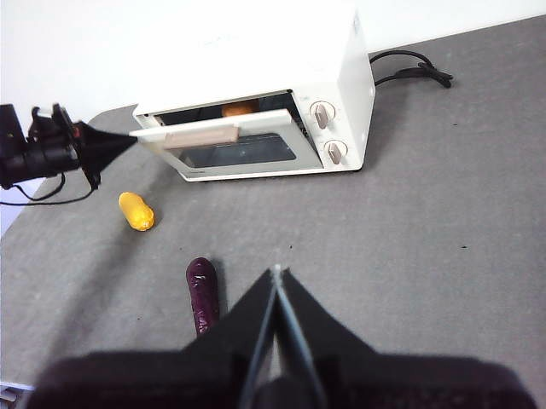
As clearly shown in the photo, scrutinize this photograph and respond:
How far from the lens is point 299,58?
1.846 feet

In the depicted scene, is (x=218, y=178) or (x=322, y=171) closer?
(x=322, y=171)

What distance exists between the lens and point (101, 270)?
0.735 meters

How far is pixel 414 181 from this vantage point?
0.607 metres

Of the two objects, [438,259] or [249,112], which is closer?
[438,259]

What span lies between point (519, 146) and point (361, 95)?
9.79 inches

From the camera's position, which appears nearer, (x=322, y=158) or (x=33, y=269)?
(x=322, y=158)

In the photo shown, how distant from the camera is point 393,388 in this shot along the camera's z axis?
53mm

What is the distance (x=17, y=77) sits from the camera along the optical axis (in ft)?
3.532

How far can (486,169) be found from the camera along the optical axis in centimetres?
57.4

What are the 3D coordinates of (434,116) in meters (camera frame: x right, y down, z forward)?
(0.272, -0.154, 0.680)

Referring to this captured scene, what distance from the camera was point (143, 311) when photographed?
0.637 m

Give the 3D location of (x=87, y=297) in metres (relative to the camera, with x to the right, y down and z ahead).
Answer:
(-0.350, 0.172, 0.703)

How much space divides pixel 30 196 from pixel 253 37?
74.0 centimetres

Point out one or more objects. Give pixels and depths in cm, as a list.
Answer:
- potato (240, 110): 59.1 cm

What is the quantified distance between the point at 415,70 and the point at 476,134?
0.640 feet

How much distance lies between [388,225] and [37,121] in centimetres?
52.5

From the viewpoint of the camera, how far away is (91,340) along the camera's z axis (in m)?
0.637
